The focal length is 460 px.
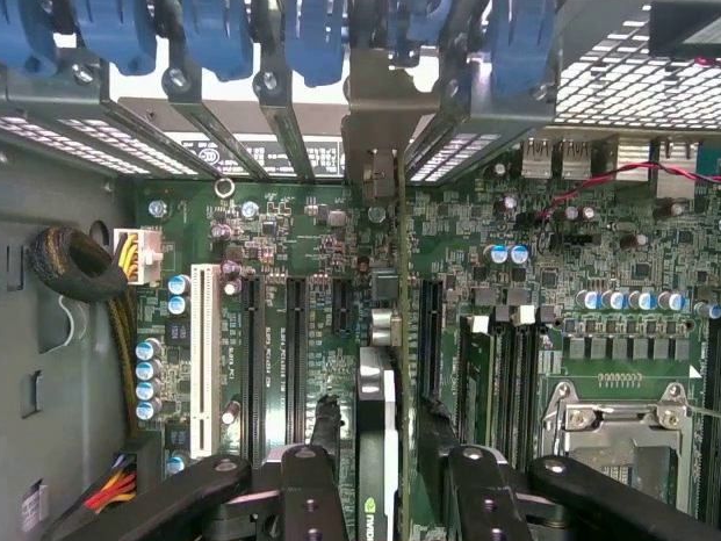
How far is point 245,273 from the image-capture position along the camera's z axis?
211mm

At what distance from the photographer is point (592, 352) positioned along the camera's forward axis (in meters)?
0.22

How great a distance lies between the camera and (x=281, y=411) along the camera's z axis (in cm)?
21.4

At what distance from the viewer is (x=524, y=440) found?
0.716ft

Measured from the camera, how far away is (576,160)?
201mm

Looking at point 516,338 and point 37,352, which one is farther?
point 516,338

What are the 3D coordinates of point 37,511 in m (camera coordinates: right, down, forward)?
(-0.112, 0.083, 0.155)

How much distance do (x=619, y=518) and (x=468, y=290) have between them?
0.456 ft

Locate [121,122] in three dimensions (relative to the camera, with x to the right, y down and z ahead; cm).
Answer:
(-6.2, -3.8, 11.7)

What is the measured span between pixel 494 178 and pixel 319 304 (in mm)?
100

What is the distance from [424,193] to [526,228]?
0.05 meters

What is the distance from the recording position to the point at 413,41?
9.9cm

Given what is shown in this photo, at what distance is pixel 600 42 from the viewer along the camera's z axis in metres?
0.11

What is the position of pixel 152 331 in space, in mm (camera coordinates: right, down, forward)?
(-96, 28, 210)

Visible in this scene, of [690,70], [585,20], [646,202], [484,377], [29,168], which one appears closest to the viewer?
[585,20]

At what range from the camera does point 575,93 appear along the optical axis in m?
0.15

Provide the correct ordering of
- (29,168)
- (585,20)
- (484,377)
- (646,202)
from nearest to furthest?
(585,20) < (29,168) < (484,377) < (646,202)

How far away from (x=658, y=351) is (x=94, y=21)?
25.0 cm

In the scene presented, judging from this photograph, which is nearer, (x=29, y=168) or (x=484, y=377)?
(x=29, y=168)

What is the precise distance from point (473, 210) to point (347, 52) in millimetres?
131

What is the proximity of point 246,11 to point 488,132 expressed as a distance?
64 millimetres

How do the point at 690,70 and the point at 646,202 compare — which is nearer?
the point at 690,70

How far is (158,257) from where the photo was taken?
20.0 cm
